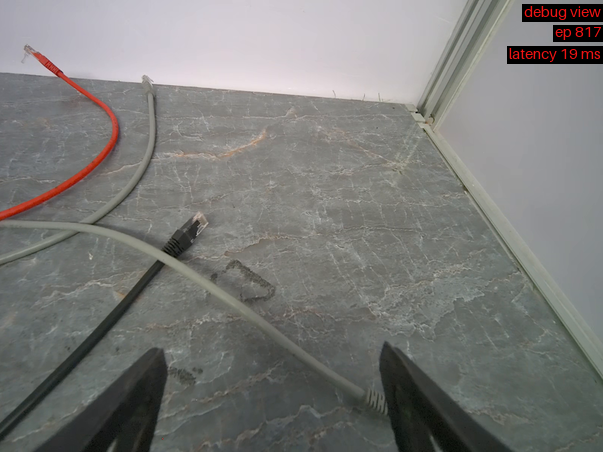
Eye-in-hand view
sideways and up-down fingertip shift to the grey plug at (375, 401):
Right: 6.0 centimeters, down: 6.7 centimeters
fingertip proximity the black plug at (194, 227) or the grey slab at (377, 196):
The black plug
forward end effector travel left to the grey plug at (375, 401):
2.3 centimeters
